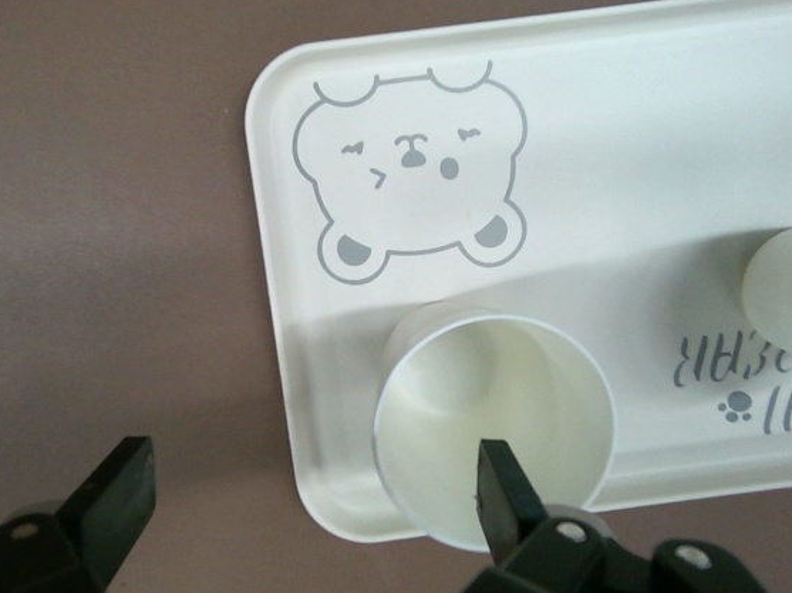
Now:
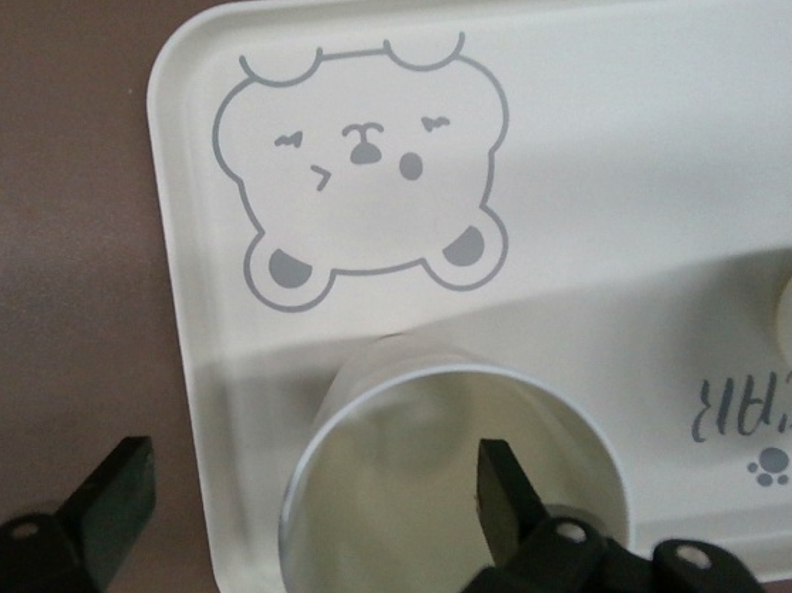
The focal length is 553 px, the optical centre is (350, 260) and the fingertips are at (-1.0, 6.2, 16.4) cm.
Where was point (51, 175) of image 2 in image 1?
[165, 178]
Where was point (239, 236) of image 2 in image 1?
[313, 225]
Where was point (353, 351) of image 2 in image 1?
[404, 315]
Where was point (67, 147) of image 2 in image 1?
[177, 155]
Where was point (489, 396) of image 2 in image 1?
[514, 351]
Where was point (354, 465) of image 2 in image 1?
[405, 404]
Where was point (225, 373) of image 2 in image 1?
[303, 333]
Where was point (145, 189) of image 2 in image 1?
[239, 189]
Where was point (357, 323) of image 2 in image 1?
[407, 292]
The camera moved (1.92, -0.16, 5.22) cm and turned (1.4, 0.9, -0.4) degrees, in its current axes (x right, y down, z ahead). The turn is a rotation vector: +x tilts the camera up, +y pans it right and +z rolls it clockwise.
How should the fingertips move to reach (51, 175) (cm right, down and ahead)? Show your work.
Match in image 1: (165, 178)
Lens distortion: small
With the camera's turn undone = (165, 178) rotated by (-1.4, -0.9, 0.4) degrees = (156, 190)
Parallax in x = 156 - 51 = 105 px
Pixels from centre = 156 - 350 = -194 px
Depth = (focal length · move right - pixels from centre · move ahead) / parallax = (553 · 1.92 - (-194) · 5.22) / 105 = (1061.76 - (-1012.68)) / 105 = 2074.44 / 105 = 19.8 cm
Right of the camera = (x - centre x) · depth / focal length = (51 - 350) · 19.8 / 553 = -10.7 cm
Down from the camera = (y - centre y) · depth / focal length = (175 - 260) · 19.8 / 553 = -3.0 cm
From the fingertips = (right, down, depth) - fingertips = (-10.7, -3.0, 19.8) - (-1.0, 6.2, 16.4) = (-9.7, -9.2, 3.4) cm
Would closing now pinch that exact spot? no
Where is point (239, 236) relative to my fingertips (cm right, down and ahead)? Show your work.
Match in image 1: (313, 225)
Lens distortion: small
With the camera's turn undone = (313, 225) rotated by (-1.4, -0.9, 0.4) degrees = (305, 238)
Parallax in x = 305 - 239 = 66 px
Pixels from centre = 305 - 350 = -45 px
Depth = (focal length · move right - pixels from centre · move ahead) / parallax = (553 · 1.92 - (-45) · 5.22) / 66 = (1061.76 - (-234.9)) / 66 = 1296.66 / 66 = 19.6 cm
Right of the camera = (x - centre x) · depth / focal length = (239 - 350) · 19.6 / 553 = -3.9 cm
Down from the camera = (y - centre y) · depth / focal length = (236 - 260) · 19.6 / 553 = -0.9 cm
From the fingertips = (right, down, depth) - fingertips = (-3.9, -0.9, 19.6) - (-1.0, 6.2, 16.4) = (-2.9, -7.1, 3.2) cm
Would closing now pinch that exact spot? no
